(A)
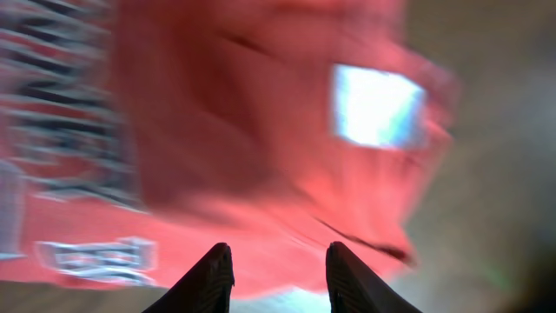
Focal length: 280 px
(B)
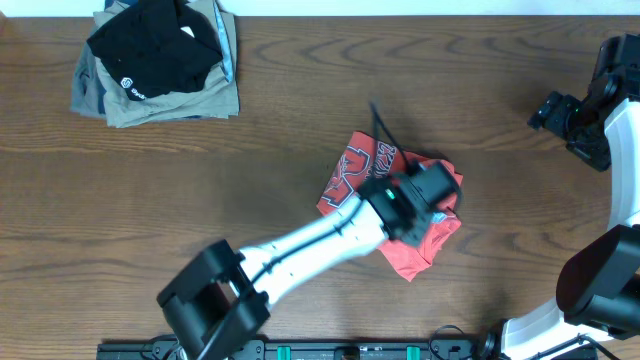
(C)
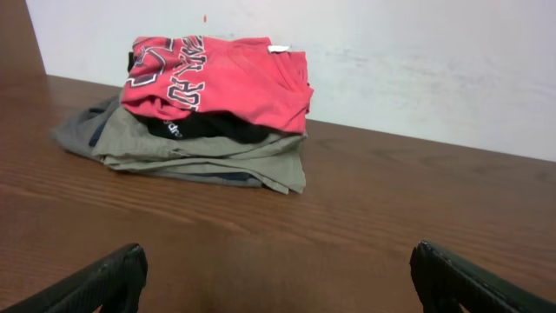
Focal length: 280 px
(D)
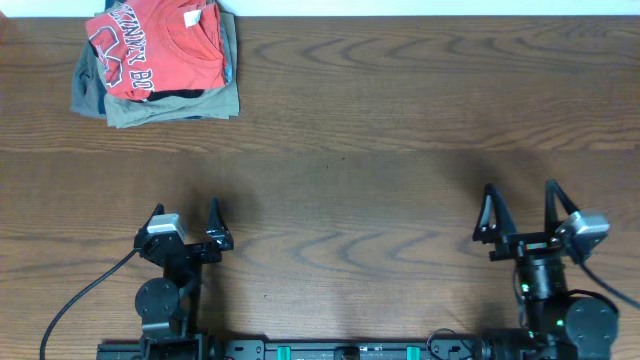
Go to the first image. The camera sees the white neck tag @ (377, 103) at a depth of 7.3 inches.
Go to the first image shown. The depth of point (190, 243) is 7.1 inches.
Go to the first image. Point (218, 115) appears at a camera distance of 6.8 inches.
